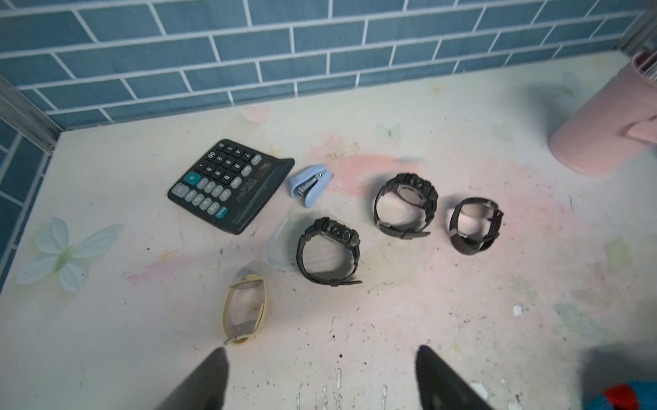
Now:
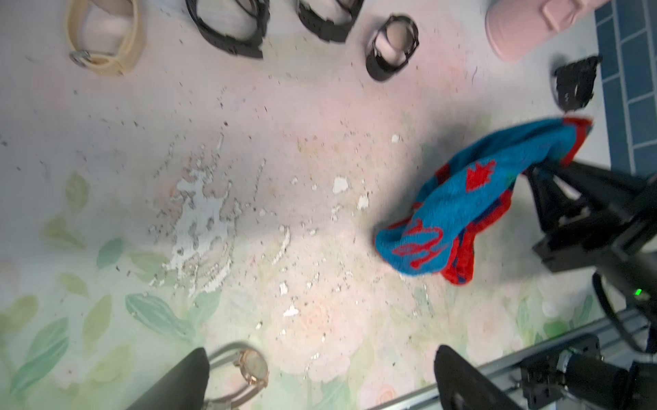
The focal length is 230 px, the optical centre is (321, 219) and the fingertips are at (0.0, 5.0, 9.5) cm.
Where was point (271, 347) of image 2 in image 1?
out of view
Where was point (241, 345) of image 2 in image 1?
out of view
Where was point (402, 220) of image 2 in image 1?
out of view
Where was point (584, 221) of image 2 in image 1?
out of view
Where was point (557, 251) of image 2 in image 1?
out of view
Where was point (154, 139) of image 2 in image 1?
[283, 395]
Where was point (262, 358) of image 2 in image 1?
out of view
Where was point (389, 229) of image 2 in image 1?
out of view
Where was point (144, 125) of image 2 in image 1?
[274, 382]
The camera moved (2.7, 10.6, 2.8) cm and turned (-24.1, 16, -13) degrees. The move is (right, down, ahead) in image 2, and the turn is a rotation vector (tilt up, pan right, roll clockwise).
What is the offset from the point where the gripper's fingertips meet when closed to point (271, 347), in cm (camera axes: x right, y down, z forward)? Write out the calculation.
Match in image 1: out of view, so can't triangulate
Depth ~ 23.2 cm
Right of the camera ~ -5.0 cm
Down from the camera ~ 12.0 cm
From the fingertips = (right, down, depth) - fingertips = (-5.0, 12.0, 23.2) - (0.0, 5.0, 9.5) = (-5.0, 7.0, 13.7) cm
Between the fingers? no
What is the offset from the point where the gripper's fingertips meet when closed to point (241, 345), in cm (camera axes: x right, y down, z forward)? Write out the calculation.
Match in image 1: out of view, so can't triangulate
Depth ~ 22.2 cm
Right of the camera ~ -7.7 cm
Down from the camera ~ 11.4 cm
From the fingertips = (right, down, depth) - fingertips = (-7.7, 11.4, 22.2) - (0.0, 5.0, 9.5) = (-7.7, 6.4, 12.7) cm
Between the fingers? no
